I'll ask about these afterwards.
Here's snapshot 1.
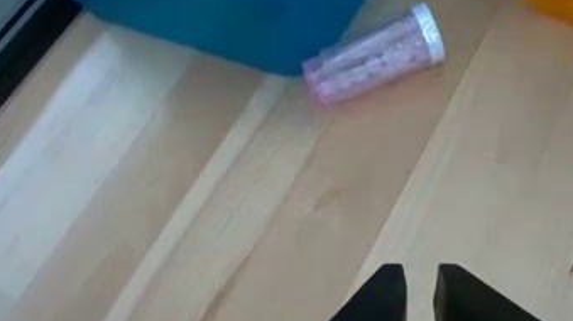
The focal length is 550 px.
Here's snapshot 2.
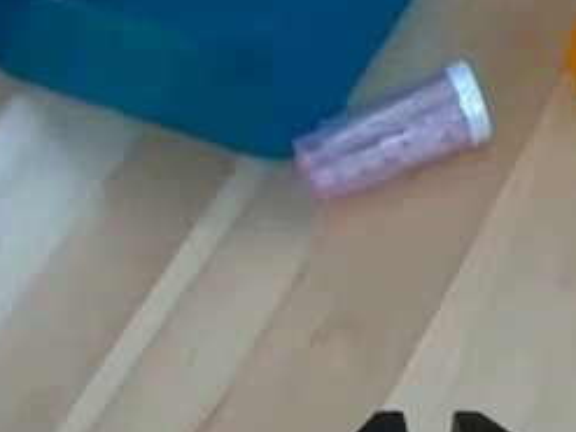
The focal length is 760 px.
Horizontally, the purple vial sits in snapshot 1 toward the right.
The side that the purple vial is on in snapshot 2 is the right.
